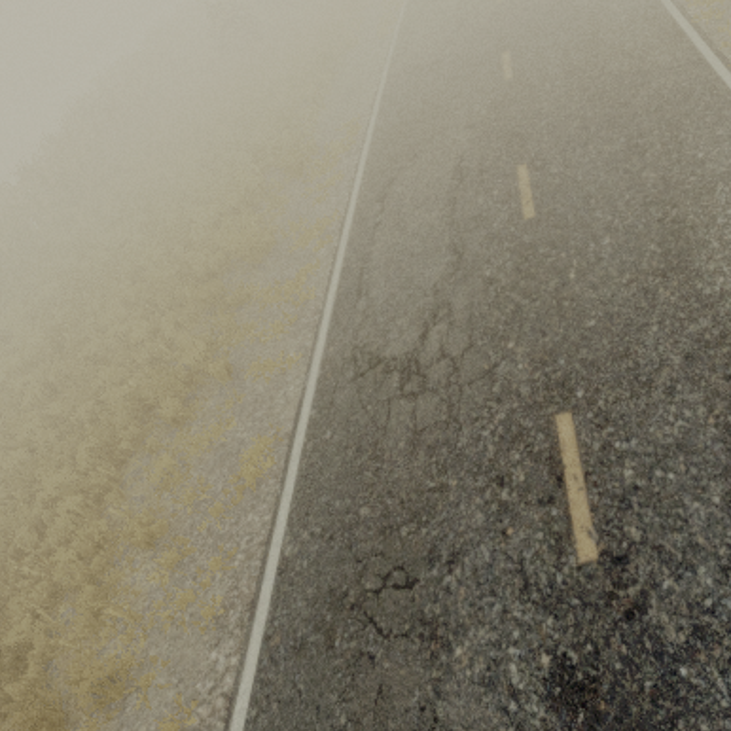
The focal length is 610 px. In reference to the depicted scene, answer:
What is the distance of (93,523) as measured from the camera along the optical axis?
9.05 meters

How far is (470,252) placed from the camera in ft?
31.0

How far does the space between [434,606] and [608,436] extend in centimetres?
243

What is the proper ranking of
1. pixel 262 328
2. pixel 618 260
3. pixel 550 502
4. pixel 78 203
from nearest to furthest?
pixel 550 502 → pixel 618 260 → pixel 262 328 → pixel 78 203

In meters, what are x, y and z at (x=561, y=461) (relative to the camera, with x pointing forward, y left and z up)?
(5.98, -2.04, -1.00)

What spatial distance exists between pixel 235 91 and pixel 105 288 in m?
12.8

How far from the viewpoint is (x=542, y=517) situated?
5651mm

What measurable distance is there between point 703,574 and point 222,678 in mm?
4985

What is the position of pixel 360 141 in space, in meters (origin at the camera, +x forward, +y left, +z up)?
(15.69, -0.01, 5.58)

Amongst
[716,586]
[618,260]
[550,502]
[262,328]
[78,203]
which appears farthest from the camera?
[78,203]

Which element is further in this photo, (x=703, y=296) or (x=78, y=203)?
(x=78, y=203)

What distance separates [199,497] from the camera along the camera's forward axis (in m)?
8.98

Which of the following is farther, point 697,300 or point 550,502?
point 697,300

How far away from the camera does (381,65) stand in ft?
63.7

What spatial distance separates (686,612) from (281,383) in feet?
22.7

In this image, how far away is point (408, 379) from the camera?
8.12 metres

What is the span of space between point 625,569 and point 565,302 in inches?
148

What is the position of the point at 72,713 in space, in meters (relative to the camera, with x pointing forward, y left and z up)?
(7.36, 3.29, -4.02)

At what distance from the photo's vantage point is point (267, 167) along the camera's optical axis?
17578 mm

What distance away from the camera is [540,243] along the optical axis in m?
8.72

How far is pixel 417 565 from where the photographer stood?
238 inches

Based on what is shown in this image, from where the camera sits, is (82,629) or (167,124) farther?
(167,124)
